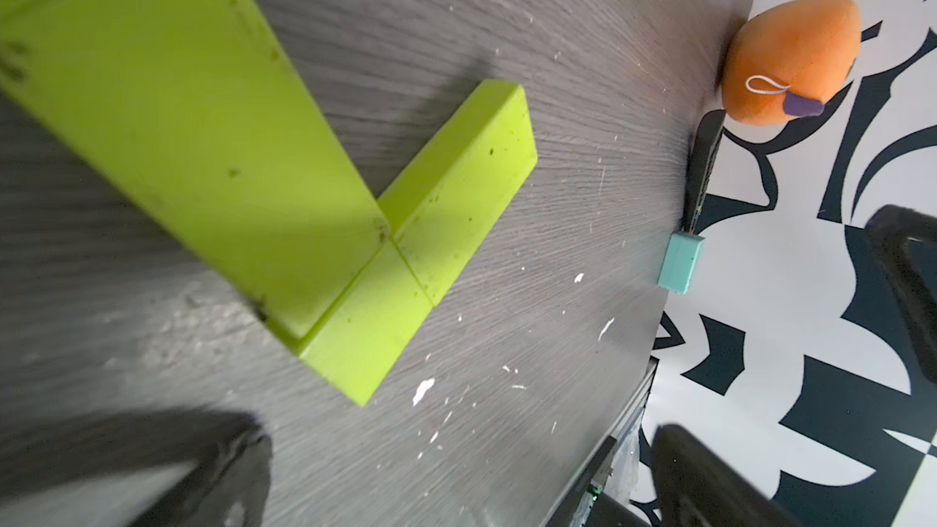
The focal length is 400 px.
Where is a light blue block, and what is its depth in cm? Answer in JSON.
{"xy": [683, 250], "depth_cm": 45.8}
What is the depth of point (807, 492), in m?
0.530
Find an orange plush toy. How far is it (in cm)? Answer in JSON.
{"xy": [795, 48], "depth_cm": 36.1}
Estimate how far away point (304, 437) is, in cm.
10.6
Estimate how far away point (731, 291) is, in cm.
56.4
